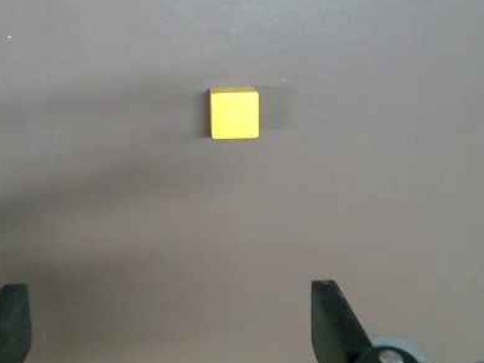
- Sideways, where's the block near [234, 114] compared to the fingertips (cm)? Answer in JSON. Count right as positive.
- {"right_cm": 4.9}
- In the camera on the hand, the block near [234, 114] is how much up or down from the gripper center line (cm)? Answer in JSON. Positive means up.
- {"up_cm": 2.0}
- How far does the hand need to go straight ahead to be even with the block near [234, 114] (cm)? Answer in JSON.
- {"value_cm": 35.4}
